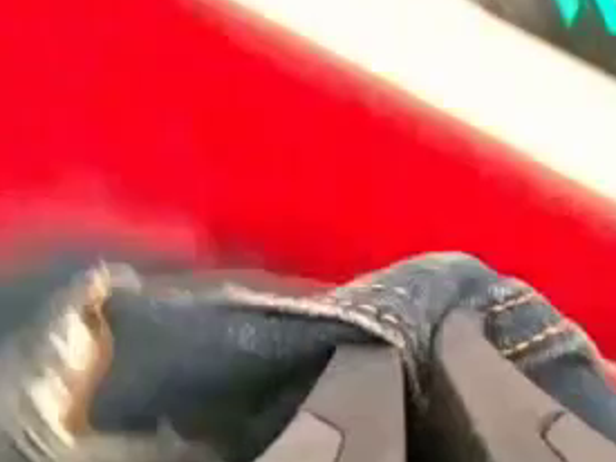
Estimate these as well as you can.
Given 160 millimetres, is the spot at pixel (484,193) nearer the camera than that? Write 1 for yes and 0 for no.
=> 0
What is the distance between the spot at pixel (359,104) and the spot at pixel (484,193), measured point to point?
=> 76 millimetres.
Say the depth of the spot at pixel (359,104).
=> 354 millimetres.
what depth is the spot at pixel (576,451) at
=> 65 millimetres.
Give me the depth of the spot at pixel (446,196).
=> 344 millimetres.
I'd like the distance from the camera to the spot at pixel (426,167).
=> 343 millimetres.
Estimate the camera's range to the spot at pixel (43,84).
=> 510 millimetres.
